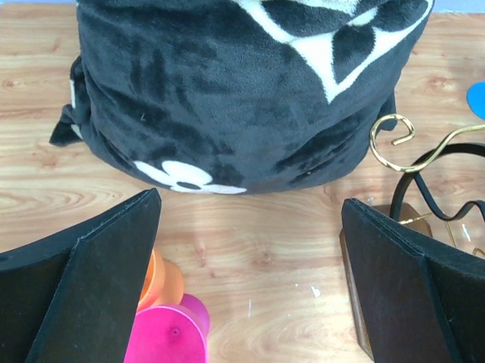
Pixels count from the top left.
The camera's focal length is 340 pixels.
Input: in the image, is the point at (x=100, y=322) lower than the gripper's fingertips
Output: yes
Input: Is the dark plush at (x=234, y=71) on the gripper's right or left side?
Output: left
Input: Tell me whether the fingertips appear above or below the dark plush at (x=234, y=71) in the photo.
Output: below
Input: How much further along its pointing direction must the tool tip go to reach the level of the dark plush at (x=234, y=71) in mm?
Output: 105 millimetres
